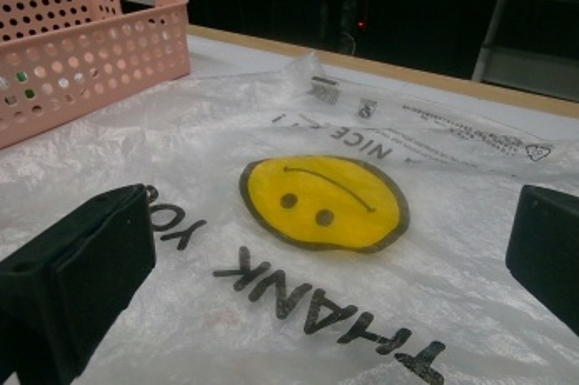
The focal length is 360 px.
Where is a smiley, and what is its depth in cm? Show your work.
Pixel: (322, 202)
Endpoints: (243, 199), (405, 205)
Span in the image = sqrt((405 - 243)^2 + (205 - 199)^2) = 162 px
True span ≈ 11.0 cm
Depth = focal length * true span / span in the image = 360 * 11.0 / 162 = 24.4 cm
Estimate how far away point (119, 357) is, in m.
0.167
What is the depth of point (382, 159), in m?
0.291
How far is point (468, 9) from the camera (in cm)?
154.8
